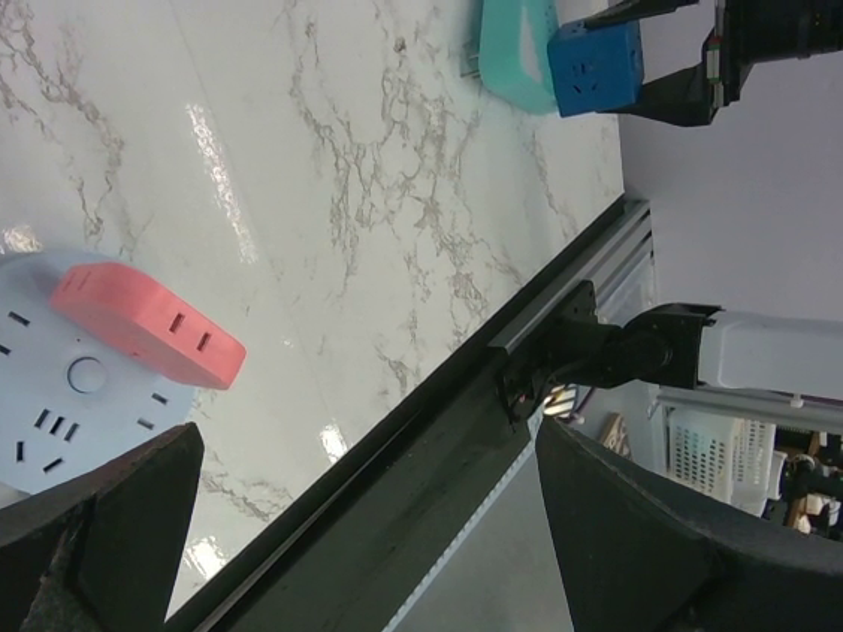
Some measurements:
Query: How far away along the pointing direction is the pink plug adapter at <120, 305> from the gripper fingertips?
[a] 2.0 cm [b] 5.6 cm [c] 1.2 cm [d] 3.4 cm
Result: b
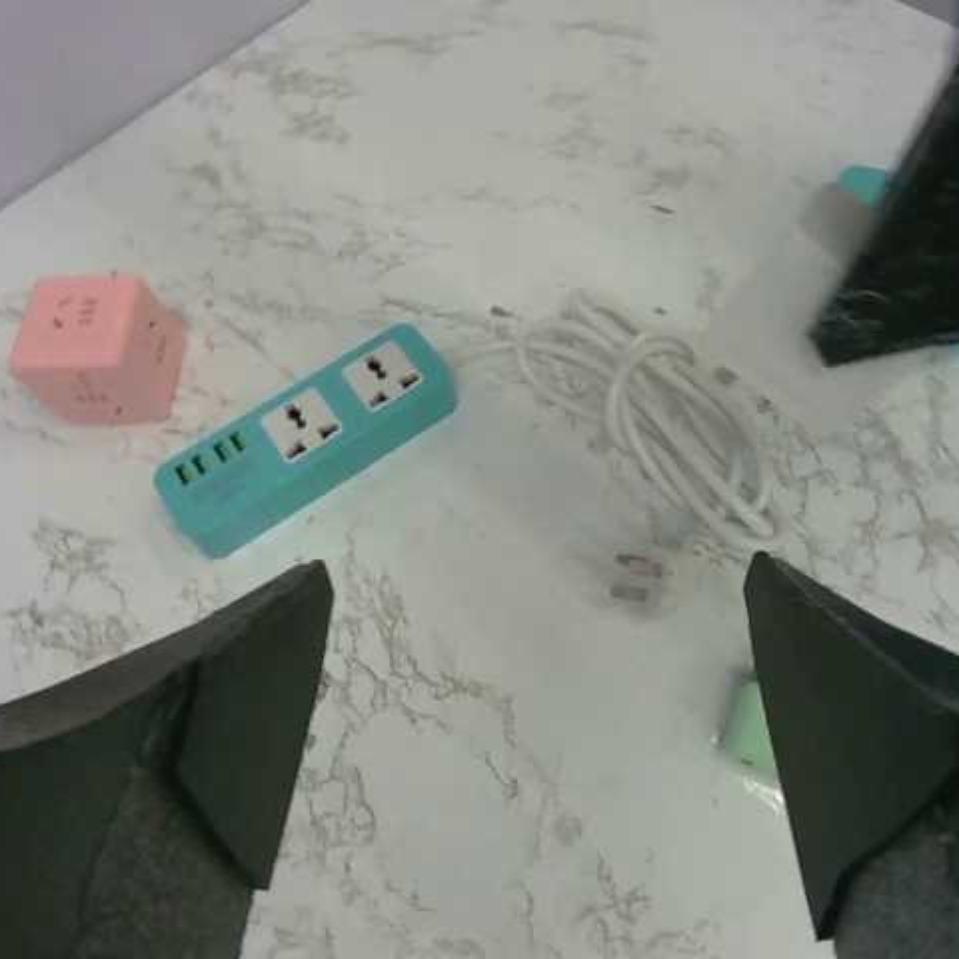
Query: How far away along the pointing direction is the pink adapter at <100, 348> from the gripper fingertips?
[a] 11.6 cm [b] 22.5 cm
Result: b
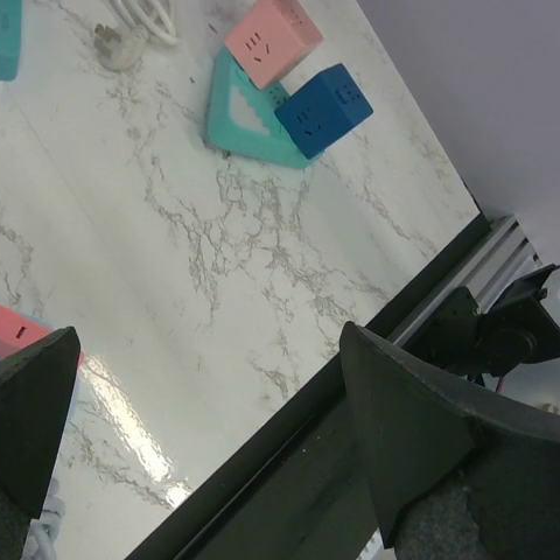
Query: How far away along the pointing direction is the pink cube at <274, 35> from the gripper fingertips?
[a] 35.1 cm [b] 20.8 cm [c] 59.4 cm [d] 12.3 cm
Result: a
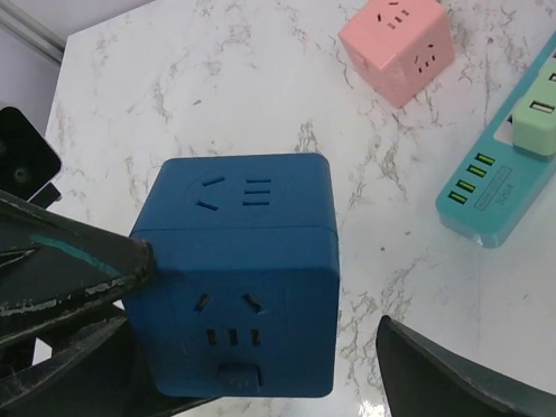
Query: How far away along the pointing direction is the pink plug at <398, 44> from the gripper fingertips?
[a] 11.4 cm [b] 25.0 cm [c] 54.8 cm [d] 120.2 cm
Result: b
